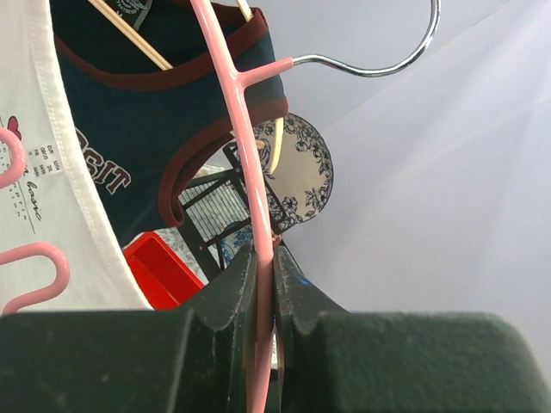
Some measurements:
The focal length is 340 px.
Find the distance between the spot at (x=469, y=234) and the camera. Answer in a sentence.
The estimated depth of the spot at (x=469, y=234) from the camera is 76.7 cm.

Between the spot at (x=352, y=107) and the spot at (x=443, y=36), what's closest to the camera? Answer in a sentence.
The spot at (x=352, y=107) and the spot at (x=443, y=36) differ in depth, and the closer of them is the spot at (x=443, y=36).

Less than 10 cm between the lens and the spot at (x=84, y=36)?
no

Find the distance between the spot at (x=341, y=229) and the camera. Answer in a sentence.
Measured from the camera, the spot at (x=341, y=229) is 97.9 cm away.

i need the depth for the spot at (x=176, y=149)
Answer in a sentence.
From the lens, the spot at (x=176, y=149) is about 37.2 cm away.

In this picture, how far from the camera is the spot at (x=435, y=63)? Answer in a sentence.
Along the camera's viewing axis, the spot at (x=435, y=63) is 84.3 cm out.

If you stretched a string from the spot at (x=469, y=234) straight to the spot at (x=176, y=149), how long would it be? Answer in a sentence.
The distance from the spot at (x=469, y=234) to the spot at (x=176, y=149) is 69.8 cm.

